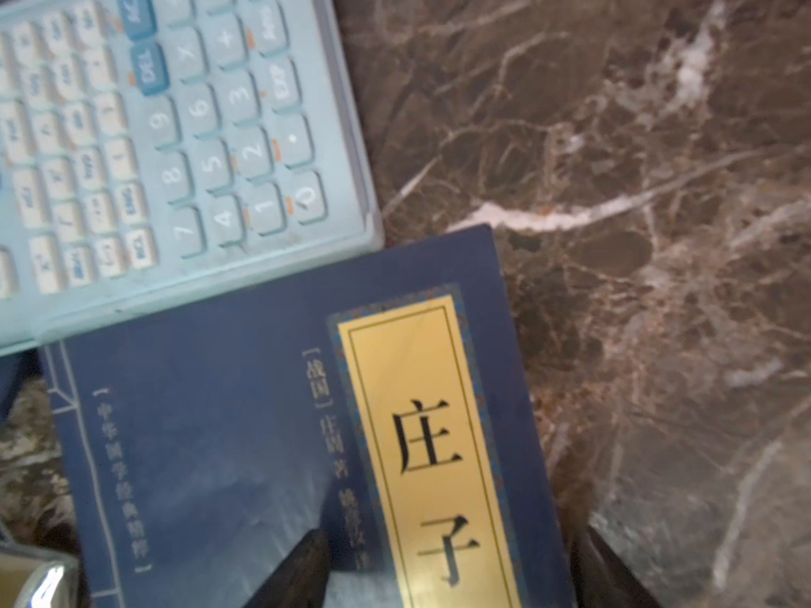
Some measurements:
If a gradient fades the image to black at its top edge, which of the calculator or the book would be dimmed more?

the calculator

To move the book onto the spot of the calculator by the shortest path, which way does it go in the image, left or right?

left

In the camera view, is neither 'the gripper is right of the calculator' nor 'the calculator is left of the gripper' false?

yes

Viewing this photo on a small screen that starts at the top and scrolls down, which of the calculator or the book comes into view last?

the book

